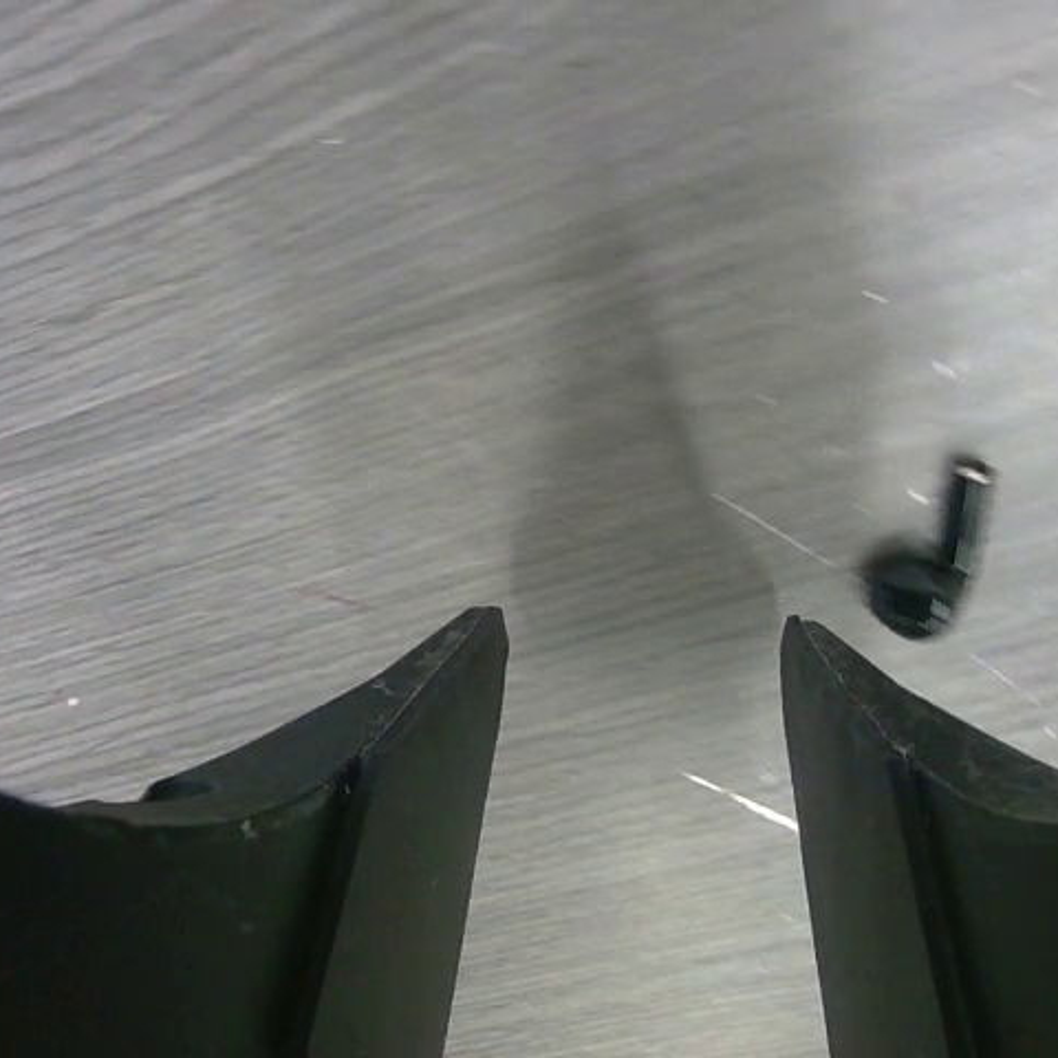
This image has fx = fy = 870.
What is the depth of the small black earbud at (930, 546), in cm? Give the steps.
Real size ≈ 3.2 cm
Edge pixels: (890, 627), (974, 459)
Size in the image = √((974 - 890)² + (627 - 459)²) = 188 px
Distance = focal length · real size / size in the image = 870 · 3.2 / 188 = 14.8 cm
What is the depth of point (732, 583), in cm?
15.9
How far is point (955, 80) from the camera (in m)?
0.125
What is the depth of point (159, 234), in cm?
14.0
